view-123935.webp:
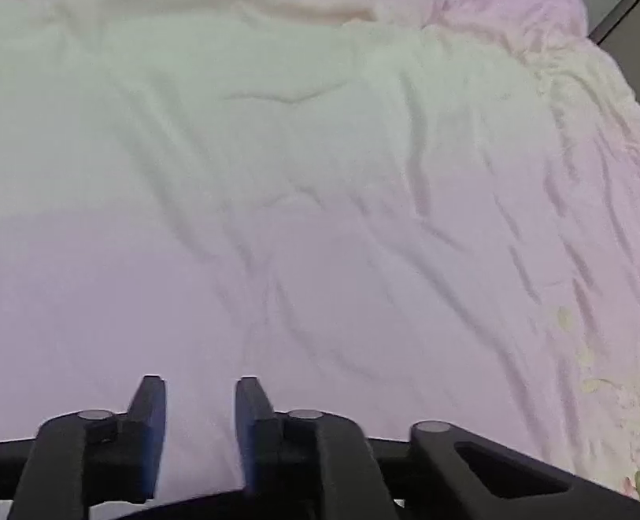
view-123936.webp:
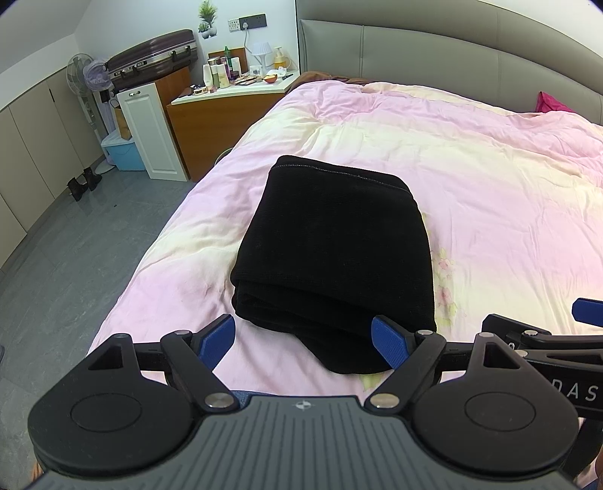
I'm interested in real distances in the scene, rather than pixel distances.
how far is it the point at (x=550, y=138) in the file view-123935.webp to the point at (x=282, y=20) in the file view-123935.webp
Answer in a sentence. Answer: I'd say 0.347 m.
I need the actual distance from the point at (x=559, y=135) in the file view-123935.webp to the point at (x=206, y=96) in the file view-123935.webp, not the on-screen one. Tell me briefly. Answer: roughly 0.450 m
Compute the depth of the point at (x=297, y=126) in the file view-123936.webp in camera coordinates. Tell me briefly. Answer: Looks like 0.689 m.
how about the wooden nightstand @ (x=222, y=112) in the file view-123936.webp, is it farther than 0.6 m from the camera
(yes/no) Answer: Yes
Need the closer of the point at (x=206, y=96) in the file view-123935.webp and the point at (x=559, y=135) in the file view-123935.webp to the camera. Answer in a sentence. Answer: The point at (x=206, y=96) in the file view-123935.webp is closer.
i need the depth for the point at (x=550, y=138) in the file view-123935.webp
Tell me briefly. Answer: About 0.631 m.
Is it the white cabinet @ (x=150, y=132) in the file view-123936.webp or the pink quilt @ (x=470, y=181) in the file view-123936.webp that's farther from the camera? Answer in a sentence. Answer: The white cabinet is deeper.
